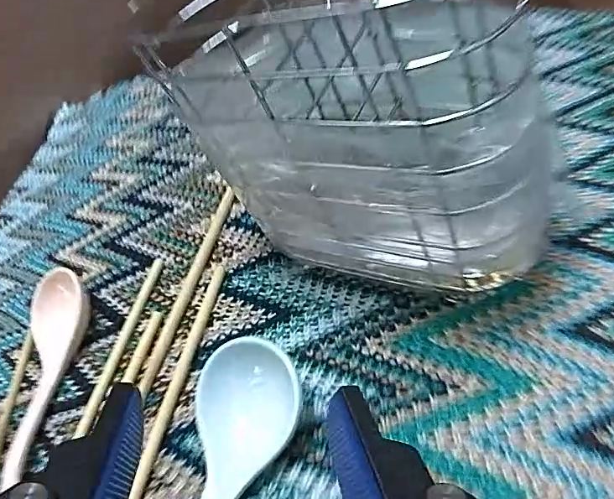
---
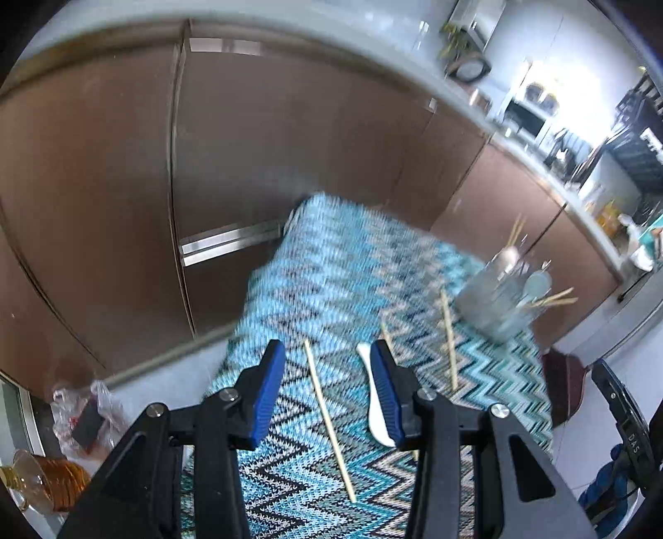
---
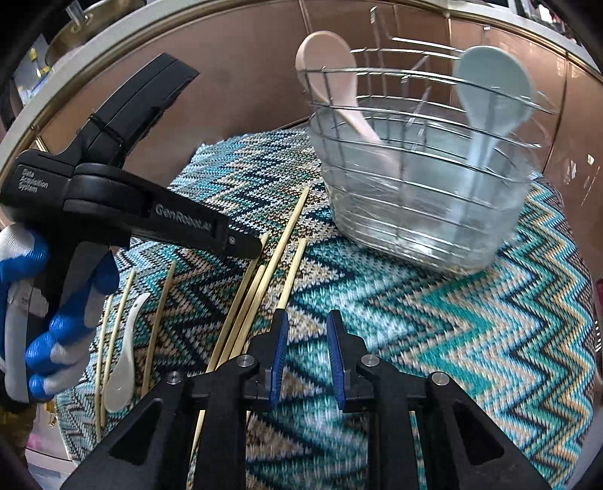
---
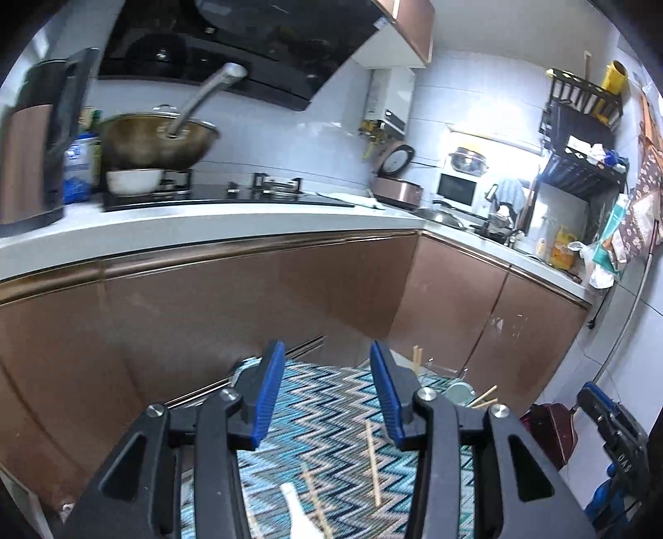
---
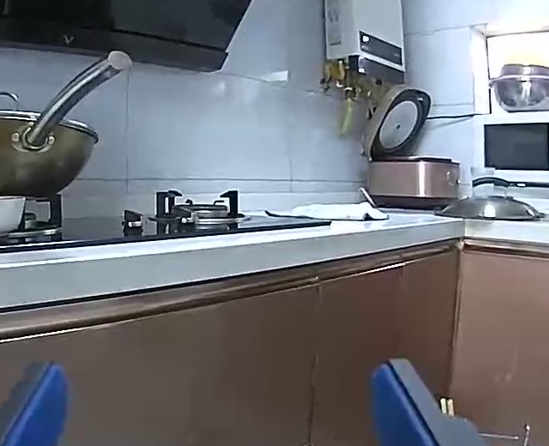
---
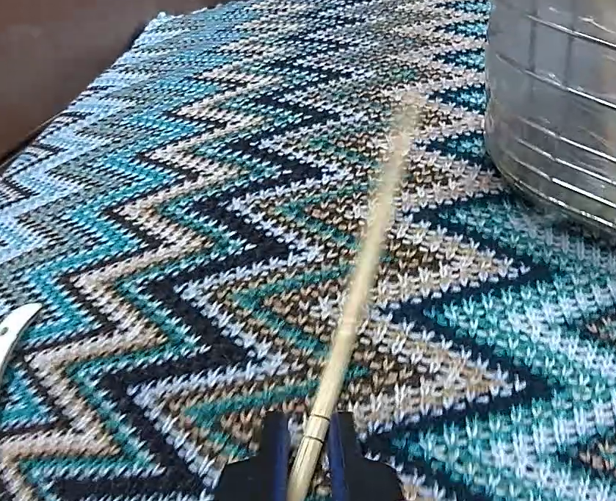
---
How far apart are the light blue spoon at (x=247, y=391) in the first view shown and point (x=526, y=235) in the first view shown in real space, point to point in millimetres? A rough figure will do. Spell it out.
One hundred thirty-four millimetres.

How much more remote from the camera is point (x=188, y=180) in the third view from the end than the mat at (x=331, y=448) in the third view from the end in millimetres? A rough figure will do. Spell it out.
One hundred eighty-two millimetres.

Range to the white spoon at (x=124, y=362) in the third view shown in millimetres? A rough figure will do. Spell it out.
One hundred fifty-one millimetres.

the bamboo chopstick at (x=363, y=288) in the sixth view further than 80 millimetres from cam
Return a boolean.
True

